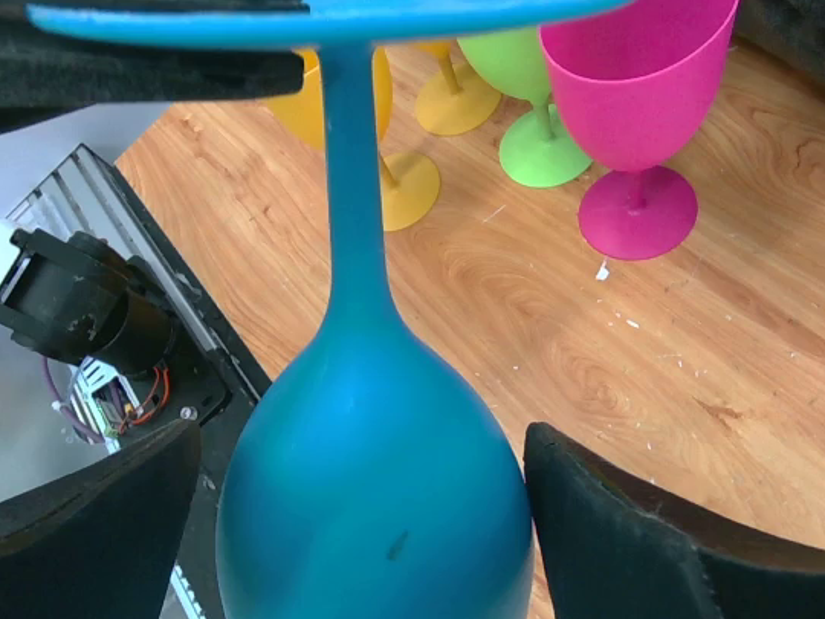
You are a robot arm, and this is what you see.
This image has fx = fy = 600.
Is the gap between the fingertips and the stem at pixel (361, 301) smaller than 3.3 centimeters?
Nope.
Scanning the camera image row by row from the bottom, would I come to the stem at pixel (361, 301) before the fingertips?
Nope.
